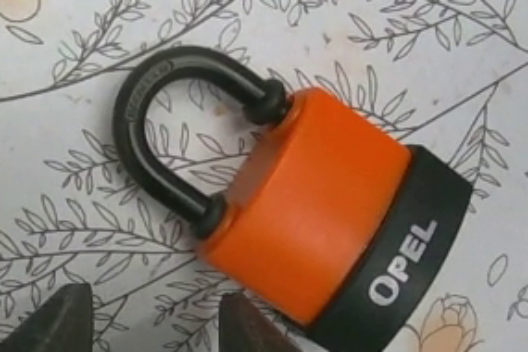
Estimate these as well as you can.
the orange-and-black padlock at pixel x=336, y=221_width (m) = 0.041
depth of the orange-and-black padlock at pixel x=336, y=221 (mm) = 141
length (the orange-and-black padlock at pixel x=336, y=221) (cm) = 7.2
